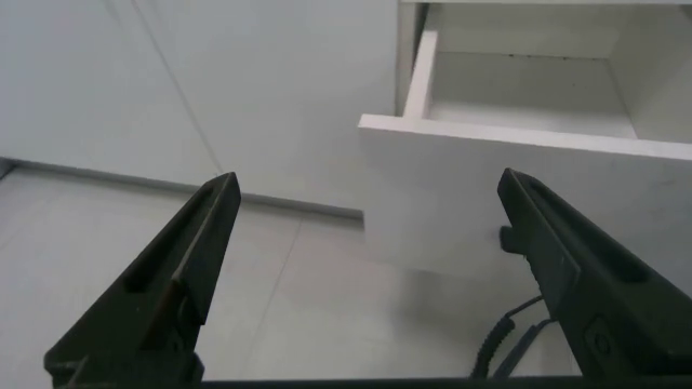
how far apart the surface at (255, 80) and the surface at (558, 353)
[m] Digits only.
0.705
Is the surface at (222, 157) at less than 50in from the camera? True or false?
True
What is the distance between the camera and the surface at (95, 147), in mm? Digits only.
828
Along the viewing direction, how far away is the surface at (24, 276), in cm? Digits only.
85.5
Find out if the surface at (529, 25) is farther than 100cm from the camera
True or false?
False
